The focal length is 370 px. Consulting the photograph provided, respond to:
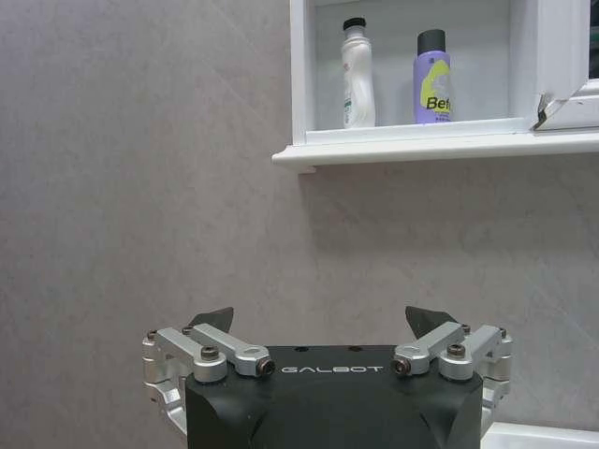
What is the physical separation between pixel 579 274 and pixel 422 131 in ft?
0.97

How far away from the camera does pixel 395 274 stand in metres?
0.54

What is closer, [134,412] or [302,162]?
[302,162]

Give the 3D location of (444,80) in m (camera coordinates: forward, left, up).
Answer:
(0.448, -0.176, 0.183)

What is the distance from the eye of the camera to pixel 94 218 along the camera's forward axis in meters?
0.66

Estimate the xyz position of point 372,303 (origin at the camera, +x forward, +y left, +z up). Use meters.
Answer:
(0.553, -0.107, -0.110)

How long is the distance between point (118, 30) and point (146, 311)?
493 millimetres

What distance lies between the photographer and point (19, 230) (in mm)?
703

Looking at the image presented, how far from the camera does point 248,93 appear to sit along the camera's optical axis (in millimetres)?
582

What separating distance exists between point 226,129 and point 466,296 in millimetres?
445

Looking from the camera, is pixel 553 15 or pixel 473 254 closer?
pixel 553 15

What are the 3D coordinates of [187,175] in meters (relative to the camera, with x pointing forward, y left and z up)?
(0.614, 0.189, 0.092)

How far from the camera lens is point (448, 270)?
0.53 m

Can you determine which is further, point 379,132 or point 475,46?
point 475,46

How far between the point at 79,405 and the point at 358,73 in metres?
0.76

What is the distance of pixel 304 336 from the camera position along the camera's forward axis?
581mm

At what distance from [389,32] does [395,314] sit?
41.1 cm

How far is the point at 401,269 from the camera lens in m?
0.54

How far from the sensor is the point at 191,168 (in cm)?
61.2

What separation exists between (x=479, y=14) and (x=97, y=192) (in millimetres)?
668

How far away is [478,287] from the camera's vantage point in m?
0.52

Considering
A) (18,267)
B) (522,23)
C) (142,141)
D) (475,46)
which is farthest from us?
(18,267)

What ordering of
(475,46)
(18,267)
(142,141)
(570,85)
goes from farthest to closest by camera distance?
1. (18,267)
2. (142,141)
3. (475,46)
4. (570,85)
